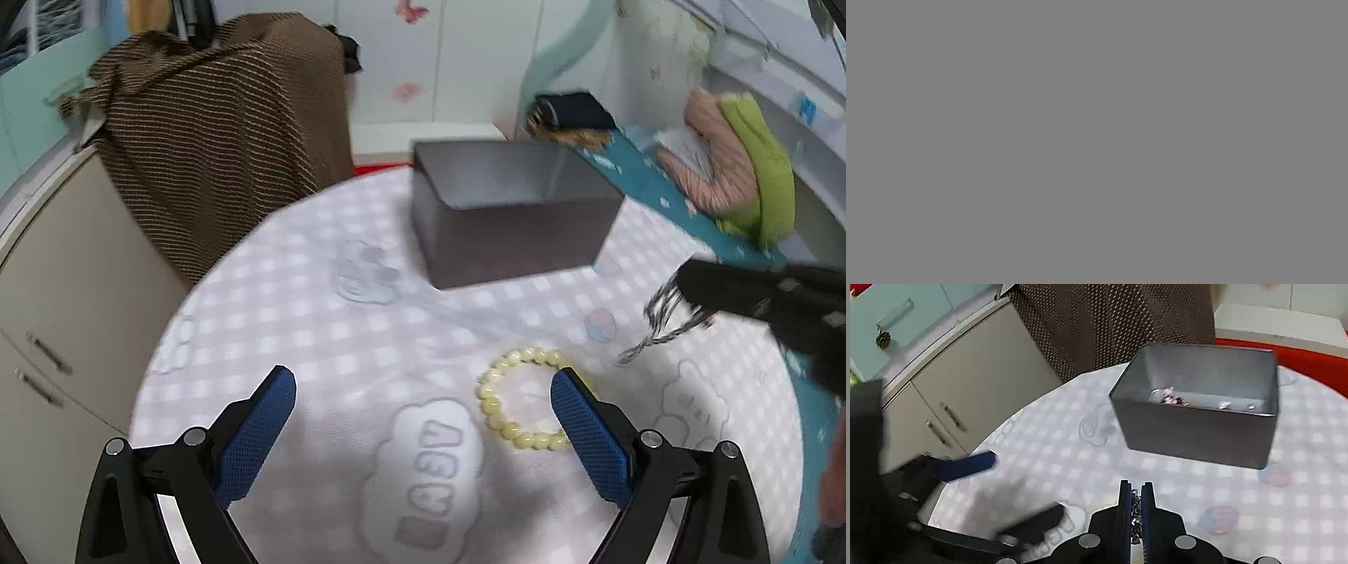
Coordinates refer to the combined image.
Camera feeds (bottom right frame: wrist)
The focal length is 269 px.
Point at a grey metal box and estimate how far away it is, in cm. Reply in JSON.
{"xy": [1200, 417], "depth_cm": 20.3}
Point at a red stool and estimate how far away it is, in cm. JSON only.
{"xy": [1309, 356], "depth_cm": 86.6}
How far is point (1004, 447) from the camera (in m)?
0.32
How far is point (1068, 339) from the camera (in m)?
0.84
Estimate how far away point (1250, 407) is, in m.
0.27
